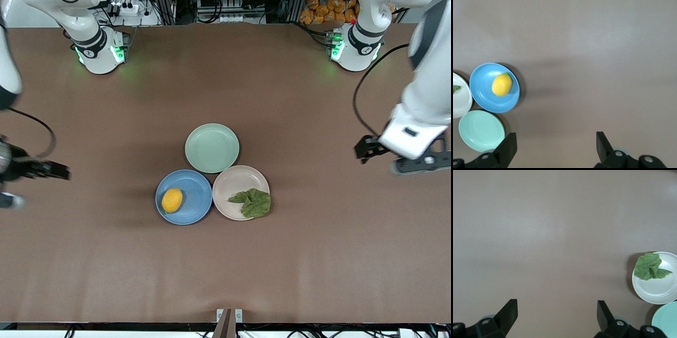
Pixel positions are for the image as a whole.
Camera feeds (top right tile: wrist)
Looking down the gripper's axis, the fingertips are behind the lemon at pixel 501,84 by 0.315 m.
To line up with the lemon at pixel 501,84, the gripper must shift left.
